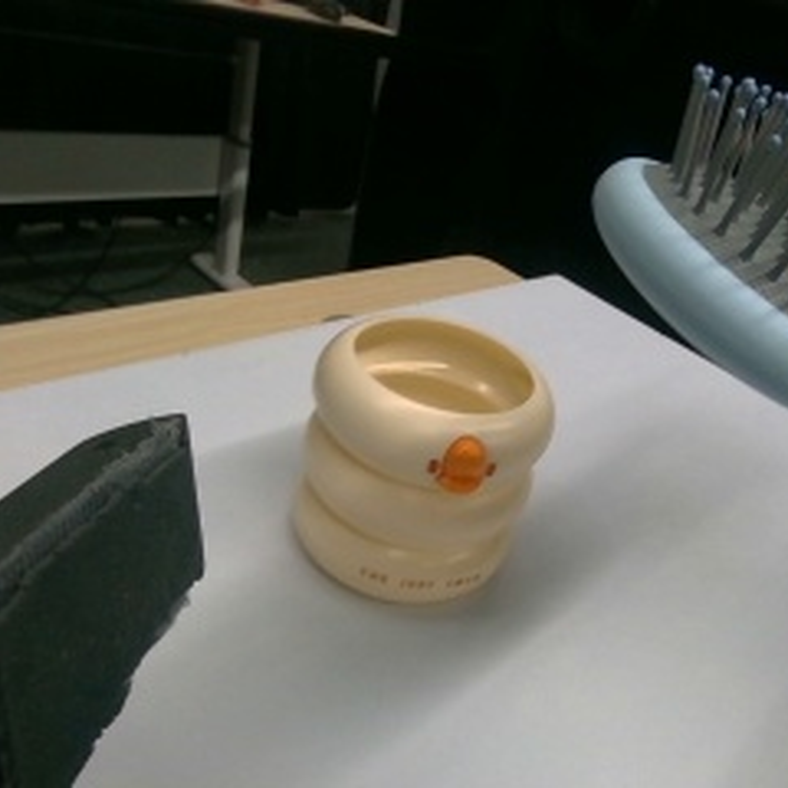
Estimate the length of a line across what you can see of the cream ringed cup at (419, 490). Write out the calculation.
Real span ≈ 12.8 cm
Edges: (401, 603), (447, 321)
Span in the image = √((447 - 401)² + (603 - 321)²) = 286 px
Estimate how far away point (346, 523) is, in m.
0.296
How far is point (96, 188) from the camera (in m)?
1.574
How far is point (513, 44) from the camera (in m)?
1.411
